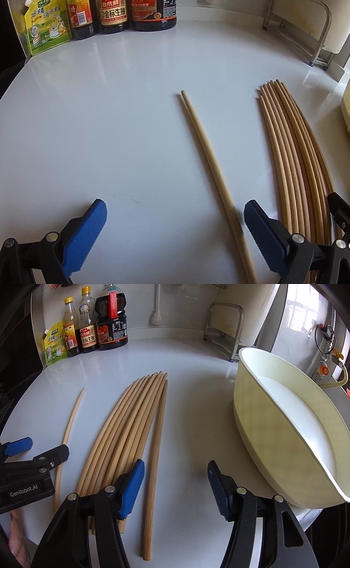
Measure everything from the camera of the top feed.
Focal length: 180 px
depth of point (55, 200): 113 millimeters
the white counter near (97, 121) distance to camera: 162 millimeters
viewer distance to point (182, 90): 186 millimeters
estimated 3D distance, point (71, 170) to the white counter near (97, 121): 56 millimeters
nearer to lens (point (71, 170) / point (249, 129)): point (71, 170)
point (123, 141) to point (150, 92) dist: 70 millimeters
